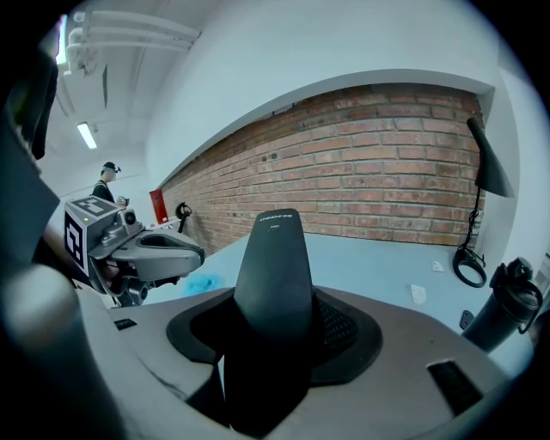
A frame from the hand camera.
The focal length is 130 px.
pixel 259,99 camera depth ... 470 millimeters
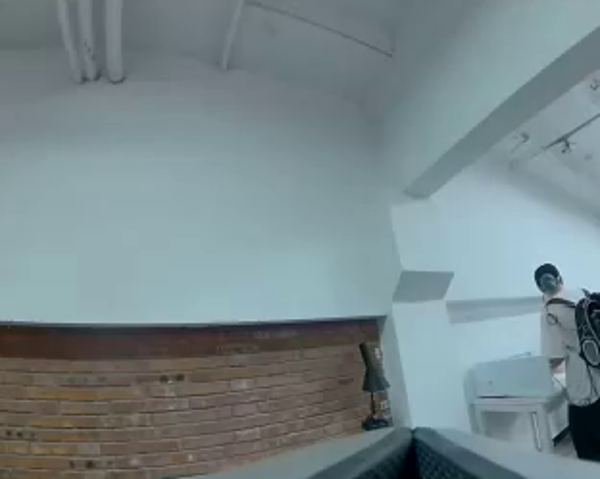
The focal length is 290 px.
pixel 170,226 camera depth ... 1458 millimeters
